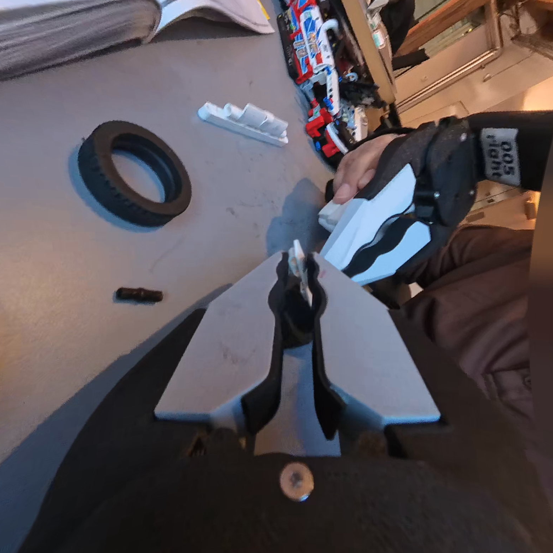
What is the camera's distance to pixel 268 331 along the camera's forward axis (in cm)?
8.7

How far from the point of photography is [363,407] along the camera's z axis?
6.3 centimetres

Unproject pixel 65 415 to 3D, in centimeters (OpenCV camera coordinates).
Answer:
(-6.3, 4.3, 9.2)

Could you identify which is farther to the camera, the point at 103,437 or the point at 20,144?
the point at 20,144

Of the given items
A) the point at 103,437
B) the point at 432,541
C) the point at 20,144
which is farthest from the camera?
the point at 20,144

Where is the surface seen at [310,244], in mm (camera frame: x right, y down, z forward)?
(33, -29, 261)

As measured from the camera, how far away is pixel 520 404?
245 millimetres

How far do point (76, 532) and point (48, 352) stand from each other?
2.51 inches

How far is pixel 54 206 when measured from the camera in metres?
0.108

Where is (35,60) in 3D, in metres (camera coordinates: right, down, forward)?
(-0.084, -0.076, 0.110)

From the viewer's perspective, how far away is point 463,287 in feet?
1.157

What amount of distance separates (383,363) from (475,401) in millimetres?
22

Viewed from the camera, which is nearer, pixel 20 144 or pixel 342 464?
pixel 342 464

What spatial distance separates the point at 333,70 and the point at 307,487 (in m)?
0.415

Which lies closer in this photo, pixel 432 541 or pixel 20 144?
pixel 432 541

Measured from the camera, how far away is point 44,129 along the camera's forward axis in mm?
114

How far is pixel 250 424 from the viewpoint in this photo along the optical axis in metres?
0.071

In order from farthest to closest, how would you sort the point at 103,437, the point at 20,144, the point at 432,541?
1. the point at 20,144
2. the point at 103,437
3. the point at 432,541

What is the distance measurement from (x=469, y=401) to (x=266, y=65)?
34.7 cm

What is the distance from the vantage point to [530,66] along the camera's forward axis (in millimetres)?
4302

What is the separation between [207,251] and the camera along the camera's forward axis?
0.159 m

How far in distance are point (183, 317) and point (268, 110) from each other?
0.228 m

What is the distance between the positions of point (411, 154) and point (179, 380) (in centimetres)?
18.8
